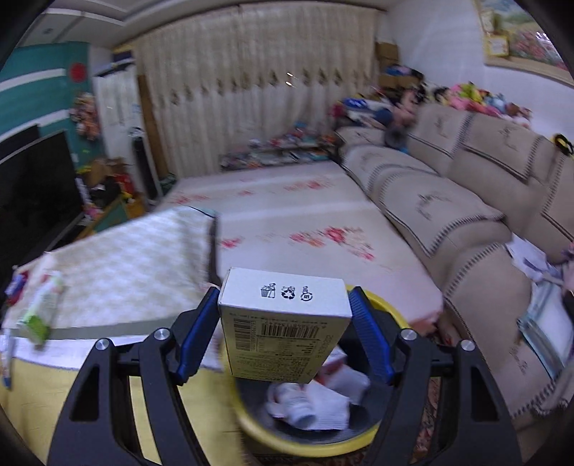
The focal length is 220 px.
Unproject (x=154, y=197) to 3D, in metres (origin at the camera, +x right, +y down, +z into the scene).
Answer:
(-1.452, -0.420, 2.137)

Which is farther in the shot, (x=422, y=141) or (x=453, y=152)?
(x=422, y=141)

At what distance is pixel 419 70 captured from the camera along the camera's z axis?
1.474m

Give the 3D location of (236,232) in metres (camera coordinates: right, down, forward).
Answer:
(-0.289, -0.017, 1.305)

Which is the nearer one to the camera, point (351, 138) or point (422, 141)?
point (422, 141)

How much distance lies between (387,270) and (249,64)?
8.324 feet

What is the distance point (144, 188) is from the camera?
2.054 metres

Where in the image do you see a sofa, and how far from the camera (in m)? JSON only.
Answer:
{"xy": [466, 229], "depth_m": 0.673}

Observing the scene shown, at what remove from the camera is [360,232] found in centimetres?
119.1

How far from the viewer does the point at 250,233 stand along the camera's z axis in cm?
127.4

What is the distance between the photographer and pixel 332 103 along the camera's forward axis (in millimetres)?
2306

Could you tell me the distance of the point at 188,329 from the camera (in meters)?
0.074

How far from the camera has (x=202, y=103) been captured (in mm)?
2164

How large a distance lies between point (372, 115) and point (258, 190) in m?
1.316

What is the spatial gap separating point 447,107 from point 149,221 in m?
2.047

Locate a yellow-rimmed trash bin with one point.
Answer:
(305, 441)

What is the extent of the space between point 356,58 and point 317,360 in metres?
2.957

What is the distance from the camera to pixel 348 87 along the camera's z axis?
7.108 feet

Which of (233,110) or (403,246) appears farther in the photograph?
(233,110)
